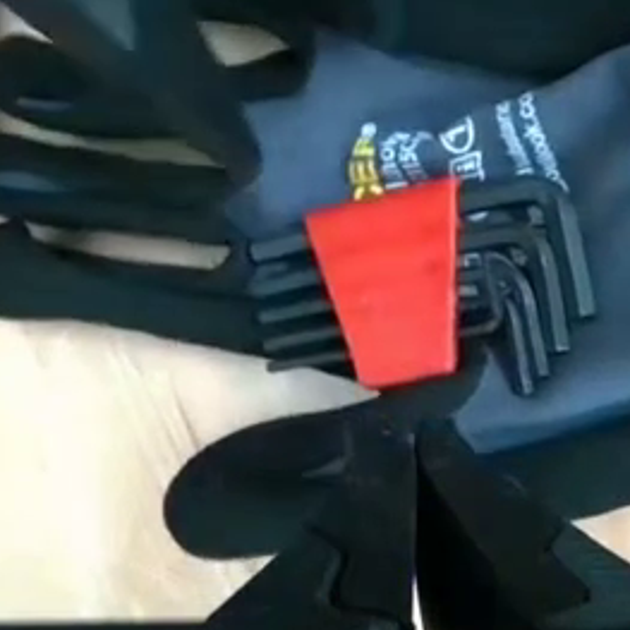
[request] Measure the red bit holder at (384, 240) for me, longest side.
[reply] Roughly 3.2 cm.
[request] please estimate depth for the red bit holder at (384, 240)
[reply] 13.7 cm or so.
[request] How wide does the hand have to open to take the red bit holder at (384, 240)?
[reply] Best guess: 2.2 cm.
